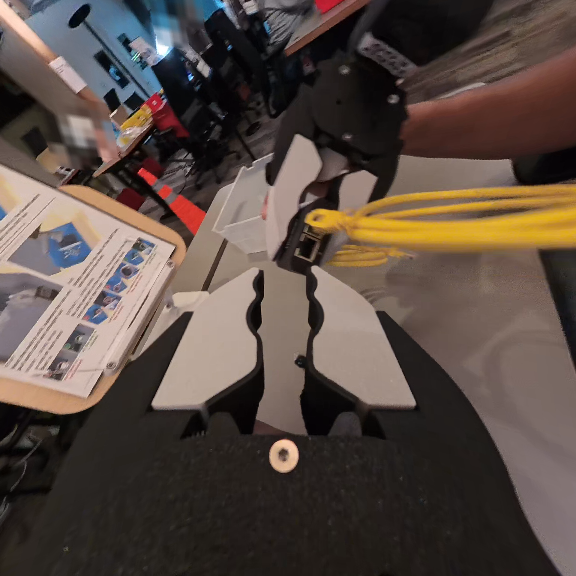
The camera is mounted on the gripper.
Q: Could you estimate how far the white bin at pixel (x=243, y=212) is from the camera? I need it in cm. Number only.
A: 58.5
Q: Could you estimate how far the switch at pixel (x=289, y=260) is from the camera? I need it in cm. Number only.
A: 16.8
Q: Could you estimate how far the point at (x=93, y=9) is from the camera? I need it in cm. Number only.
A: 456.2
Q: Could you estimate how far the wooden board at pixel (x=79, y=403) is from the camera? I need it in cm. Number only.
A: 35.6
Q: Could you estimate how far the point at (x=80, y=370) is from the camera? I need it in cm. Number only.
A: 36.3
